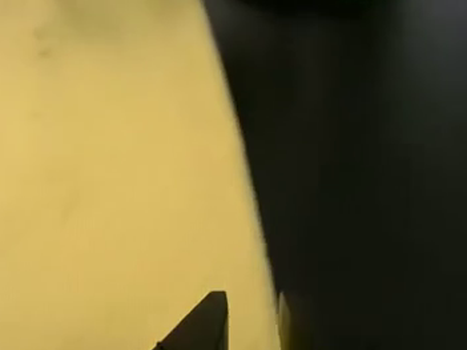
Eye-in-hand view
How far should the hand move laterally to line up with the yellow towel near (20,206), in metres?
0.096 m to the left
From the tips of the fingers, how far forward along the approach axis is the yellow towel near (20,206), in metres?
0.085 m
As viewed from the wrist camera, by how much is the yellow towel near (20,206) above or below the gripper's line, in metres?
0.004 m up
